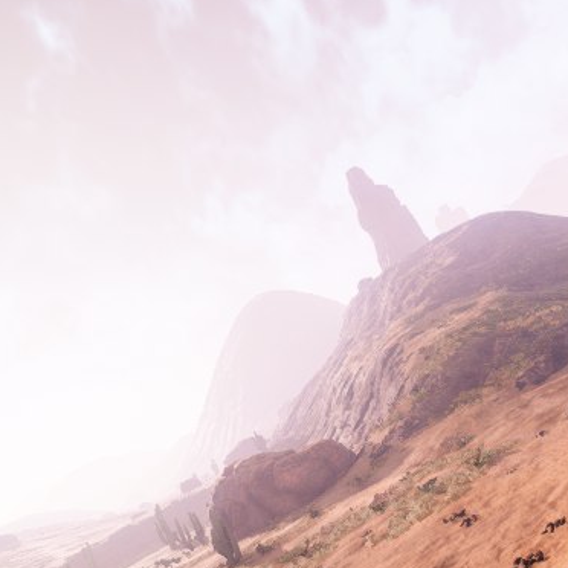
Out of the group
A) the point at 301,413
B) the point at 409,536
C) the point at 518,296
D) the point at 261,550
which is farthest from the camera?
the point at 301,413

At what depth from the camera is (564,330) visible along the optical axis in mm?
33560

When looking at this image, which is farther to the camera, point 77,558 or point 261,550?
point 77,558

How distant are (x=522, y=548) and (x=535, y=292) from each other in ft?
156

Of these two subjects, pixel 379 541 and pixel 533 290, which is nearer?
pixel 379 541

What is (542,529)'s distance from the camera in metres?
9.43

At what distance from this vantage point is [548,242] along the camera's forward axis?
2521 inches

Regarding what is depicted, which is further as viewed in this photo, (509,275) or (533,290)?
(509,275)

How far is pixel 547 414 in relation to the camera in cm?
2039

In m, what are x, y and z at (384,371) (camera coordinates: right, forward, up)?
(10.60, 49.37, -9.35)

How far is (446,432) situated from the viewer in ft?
90.5

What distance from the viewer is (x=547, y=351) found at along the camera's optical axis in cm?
3223

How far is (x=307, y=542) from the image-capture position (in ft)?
62.0

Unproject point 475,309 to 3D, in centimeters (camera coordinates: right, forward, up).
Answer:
(2096, 5051, -287)

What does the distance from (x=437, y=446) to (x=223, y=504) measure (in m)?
17.1

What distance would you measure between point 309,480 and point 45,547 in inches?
2665

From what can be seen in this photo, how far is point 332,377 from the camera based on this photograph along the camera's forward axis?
7320 cm

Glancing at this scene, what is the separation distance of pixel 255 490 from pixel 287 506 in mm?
2588

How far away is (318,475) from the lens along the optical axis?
3291 centimetres

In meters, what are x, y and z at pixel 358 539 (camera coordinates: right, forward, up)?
(2.73, 16.89, -9.44)

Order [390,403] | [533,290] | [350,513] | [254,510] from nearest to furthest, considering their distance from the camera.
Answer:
[350,513] → [254,510] → [390,403] → [533,290]

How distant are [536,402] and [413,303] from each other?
43699mm

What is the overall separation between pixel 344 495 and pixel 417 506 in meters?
11.9
